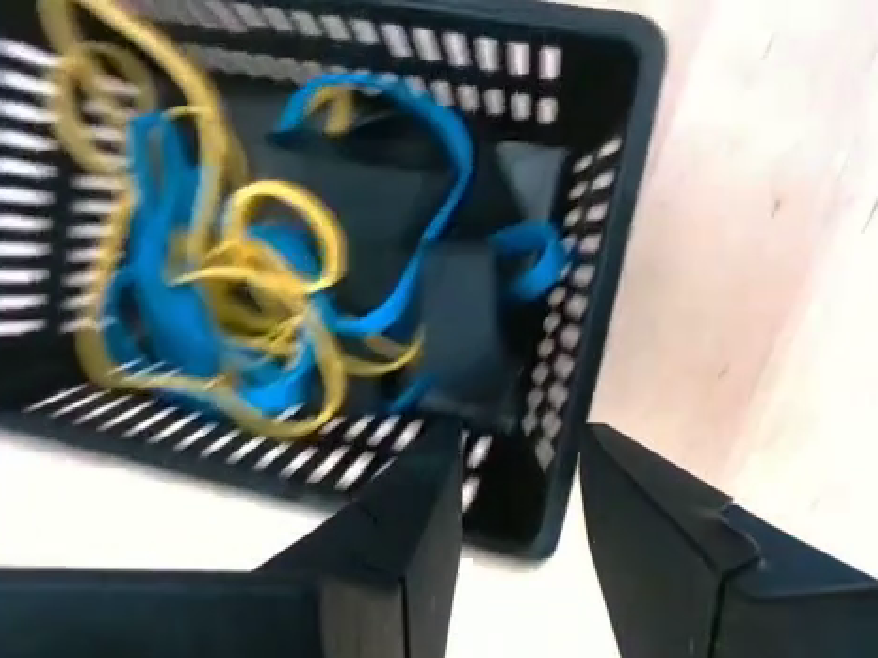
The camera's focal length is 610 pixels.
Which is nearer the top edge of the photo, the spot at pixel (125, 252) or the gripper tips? The spot at pixel (125, 252).
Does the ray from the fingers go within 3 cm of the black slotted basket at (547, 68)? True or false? False.
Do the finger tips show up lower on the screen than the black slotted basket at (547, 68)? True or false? True.
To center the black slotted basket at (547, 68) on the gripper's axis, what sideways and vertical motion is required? Right by 0.7 cm / up by 6.6 cm.
